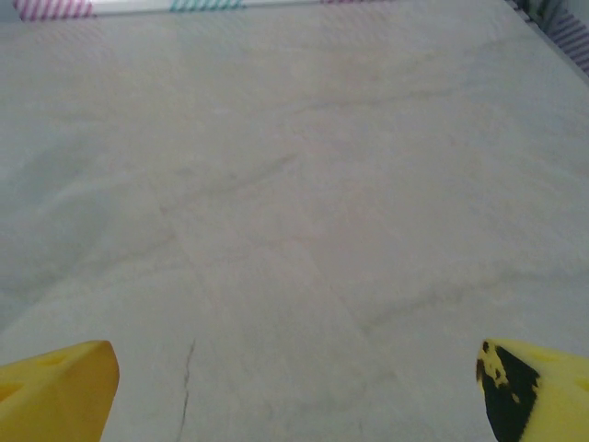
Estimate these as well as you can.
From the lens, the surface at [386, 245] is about 201 mm away.
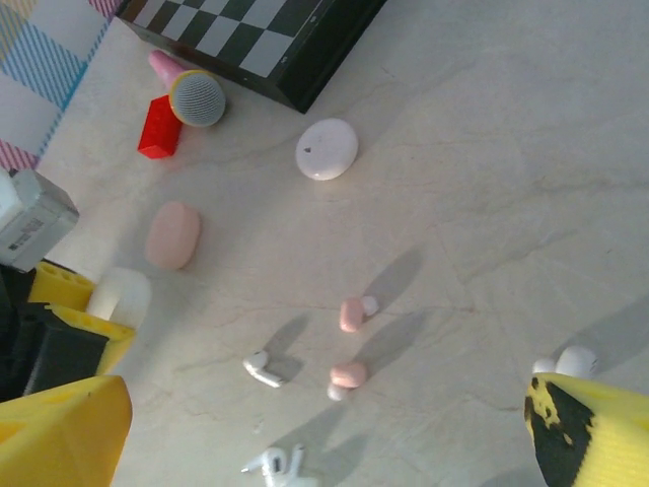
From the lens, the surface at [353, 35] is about 337 mm away.
